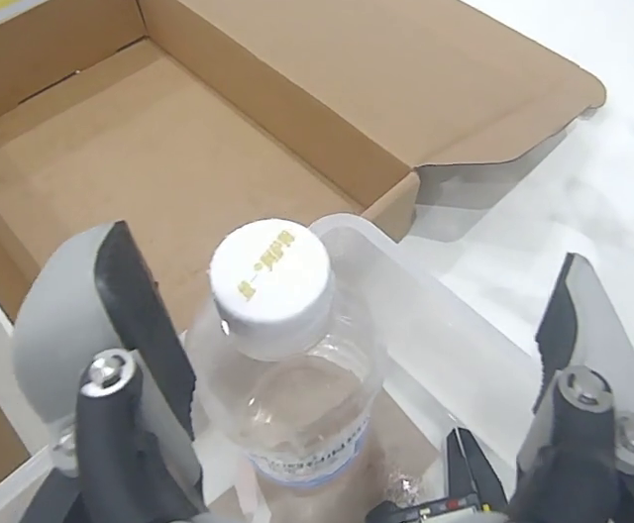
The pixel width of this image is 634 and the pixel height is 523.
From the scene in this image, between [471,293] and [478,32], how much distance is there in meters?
0.282

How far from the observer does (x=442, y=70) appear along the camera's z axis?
0.384 m

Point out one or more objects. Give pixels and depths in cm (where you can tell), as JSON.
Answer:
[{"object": "bottle cap", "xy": [270, 283], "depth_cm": 11.3}, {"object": "bottle label", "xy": [307, 462]}]

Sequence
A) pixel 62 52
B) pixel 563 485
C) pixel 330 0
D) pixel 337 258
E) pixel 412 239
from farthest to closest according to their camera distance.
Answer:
pixel 330 0, pixel 62 52, pixel 412 239, pixel 337 258, pixel 563 485

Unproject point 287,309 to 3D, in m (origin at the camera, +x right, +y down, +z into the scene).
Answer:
(-0.007, 0.011, 0.110)

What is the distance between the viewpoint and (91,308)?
0.100 m

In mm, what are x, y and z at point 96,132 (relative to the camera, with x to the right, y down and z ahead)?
(-178, -104, 386)

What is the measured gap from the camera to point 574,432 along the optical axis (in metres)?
0.078

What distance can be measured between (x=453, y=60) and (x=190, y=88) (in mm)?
231

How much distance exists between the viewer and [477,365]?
218mm

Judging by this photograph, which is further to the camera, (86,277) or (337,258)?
(337,258)

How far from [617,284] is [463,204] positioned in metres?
0.120

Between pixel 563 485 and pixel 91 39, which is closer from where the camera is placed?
pixel 563 485

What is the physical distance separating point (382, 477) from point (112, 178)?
0.923 ft

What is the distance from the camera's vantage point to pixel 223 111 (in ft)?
1.296

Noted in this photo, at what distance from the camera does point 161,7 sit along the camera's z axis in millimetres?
389

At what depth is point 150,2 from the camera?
0.400 m

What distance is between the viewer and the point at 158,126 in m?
0.388
